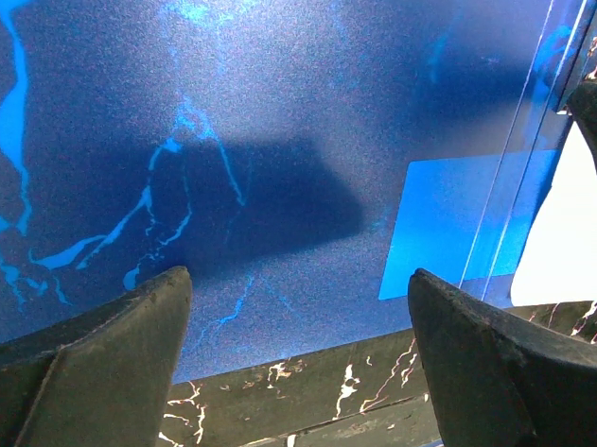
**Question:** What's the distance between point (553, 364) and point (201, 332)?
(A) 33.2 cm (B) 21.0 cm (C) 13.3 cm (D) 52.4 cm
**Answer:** C

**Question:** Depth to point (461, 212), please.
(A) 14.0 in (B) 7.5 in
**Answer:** B

